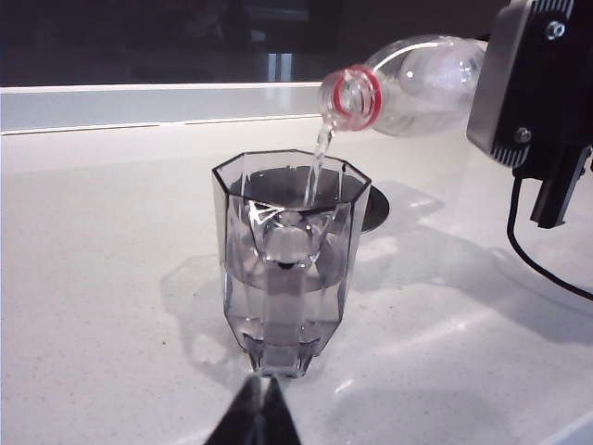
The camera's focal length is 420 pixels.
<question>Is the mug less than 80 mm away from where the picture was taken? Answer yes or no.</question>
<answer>No</answer>
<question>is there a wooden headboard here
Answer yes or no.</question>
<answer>No</answer>
